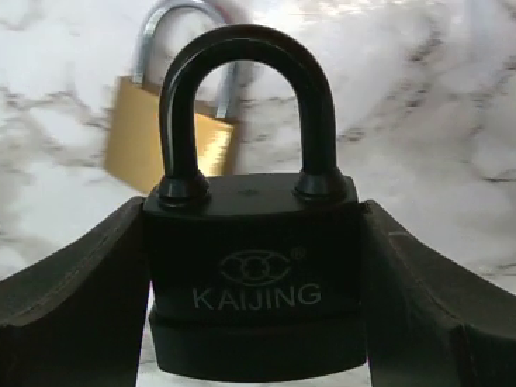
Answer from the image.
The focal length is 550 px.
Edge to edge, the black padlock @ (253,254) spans 5.1 cm.
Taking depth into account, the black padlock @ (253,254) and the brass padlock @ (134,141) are 15.8 cm apart.
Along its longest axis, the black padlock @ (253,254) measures 8.5 cm.
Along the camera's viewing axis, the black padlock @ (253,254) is 12.7 cm out.
